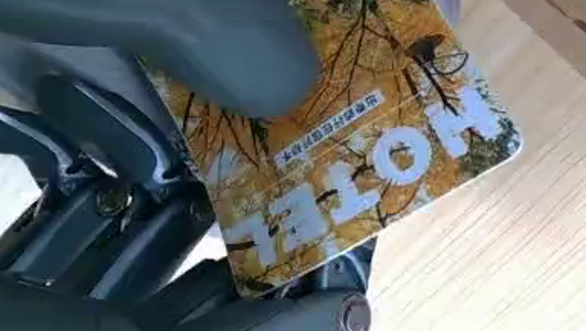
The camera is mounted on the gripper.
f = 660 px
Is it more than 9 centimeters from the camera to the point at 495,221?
Yep.

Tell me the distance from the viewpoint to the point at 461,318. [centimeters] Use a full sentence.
The estimated depth of the point at 461,318 from the camera is 23 centimeters.

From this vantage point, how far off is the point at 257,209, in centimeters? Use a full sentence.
In this image, the depth of the point at 257,209 is roughly 13 centimeters.

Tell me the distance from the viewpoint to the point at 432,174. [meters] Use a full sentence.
The camera is separated from the point at 432,174 by 0.11 meters.

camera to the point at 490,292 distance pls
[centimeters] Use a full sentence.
In camera coordinates, the point at 490,292 has a depth of 22 centimeters.

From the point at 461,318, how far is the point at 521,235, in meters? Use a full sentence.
In the real scene, the point at 461,318 and the point at 521,235 are separated by 0.04 meters, point to point.

